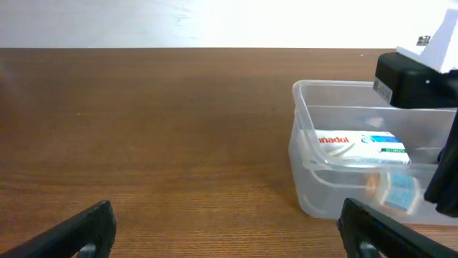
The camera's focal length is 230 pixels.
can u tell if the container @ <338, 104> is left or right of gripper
Right

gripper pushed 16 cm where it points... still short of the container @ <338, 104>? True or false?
True

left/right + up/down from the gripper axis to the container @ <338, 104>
Right by 14.3 cm, then down by 3.4 cm

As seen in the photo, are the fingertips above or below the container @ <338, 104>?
Below

